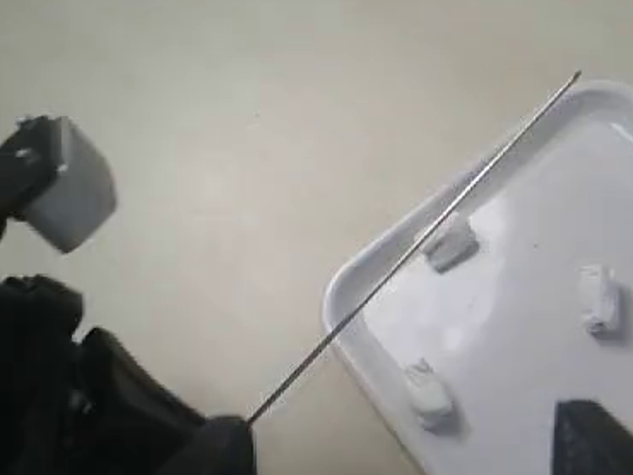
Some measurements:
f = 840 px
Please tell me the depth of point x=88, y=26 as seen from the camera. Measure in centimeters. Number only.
58.0
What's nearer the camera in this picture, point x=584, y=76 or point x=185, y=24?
point x=584, y=76
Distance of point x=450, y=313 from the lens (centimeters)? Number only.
40.4
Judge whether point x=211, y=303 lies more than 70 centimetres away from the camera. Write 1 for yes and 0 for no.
0
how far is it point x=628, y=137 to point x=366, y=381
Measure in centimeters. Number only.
18.0
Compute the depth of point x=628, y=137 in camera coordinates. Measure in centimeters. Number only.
41.5
